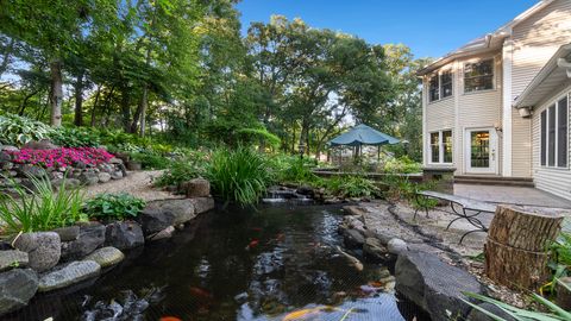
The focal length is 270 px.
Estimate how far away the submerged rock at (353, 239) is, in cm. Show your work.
Edges: (343, 238), (364, 238)
True span: about 30.3 cm
Span in pixels = 364 - 343 = 21 px
Distance = focal length * true span / span in pixels = 270 * 30.3 / 21 = 389.6 cm
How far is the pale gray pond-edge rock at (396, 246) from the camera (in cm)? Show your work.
Edges: (386, 246), (407, 246)
True span: about 25.5 cm
Span in pixels = 407 - 386 = 21 px
Distance = focal length * true span / span in pixels = 270 * 25.5 / 21 = 327.9 cm
